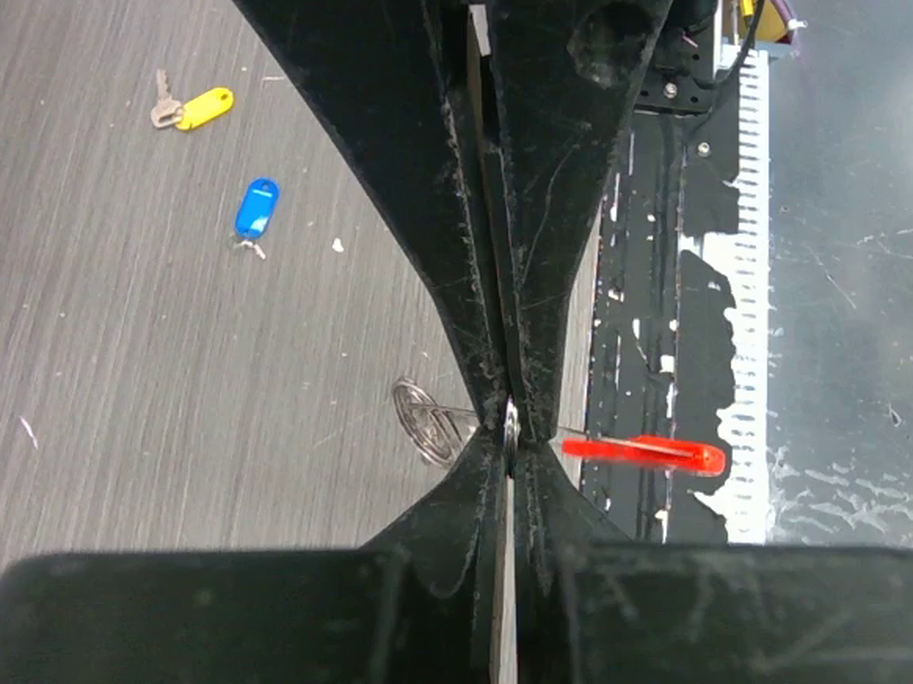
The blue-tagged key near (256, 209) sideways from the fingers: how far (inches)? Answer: 7.4in left
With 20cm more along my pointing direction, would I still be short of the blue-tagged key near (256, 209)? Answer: yep
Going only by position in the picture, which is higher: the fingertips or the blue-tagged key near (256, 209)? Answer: the blue-tagged key near (256, 209)
